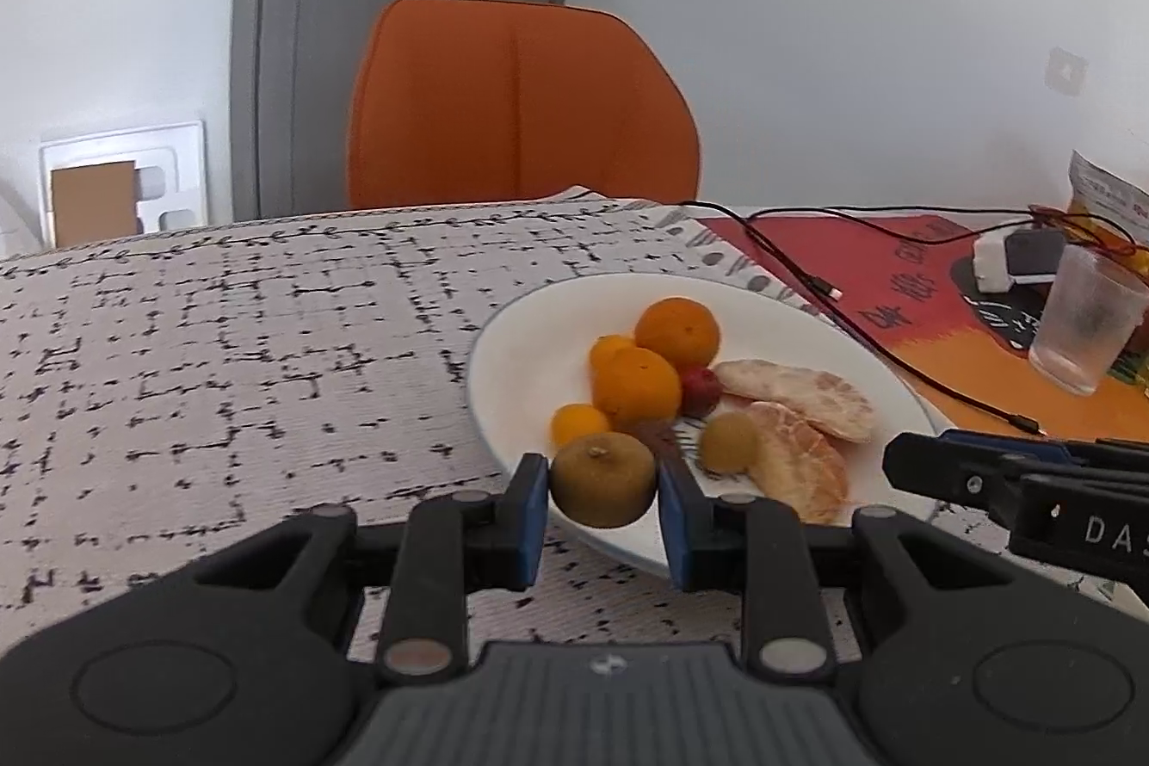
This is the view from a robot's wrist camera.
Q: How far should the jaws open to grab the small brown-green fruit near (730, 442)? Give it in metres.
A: 0.027 metres
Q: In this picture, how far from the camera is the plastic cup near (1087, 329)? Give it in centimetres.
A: 39.8 centimetres
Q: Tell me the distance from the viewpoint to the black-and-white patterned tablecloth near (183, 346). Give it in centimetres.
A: 27.4 centimetres
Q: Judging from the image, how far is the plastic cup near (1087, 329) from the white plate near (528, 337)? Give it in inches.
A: 16.7 inches
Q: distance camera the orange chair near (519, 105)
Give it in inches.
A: 30.8 inches
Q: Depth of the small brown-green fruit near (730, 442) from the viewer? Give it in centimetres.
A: 26.3 centimetres
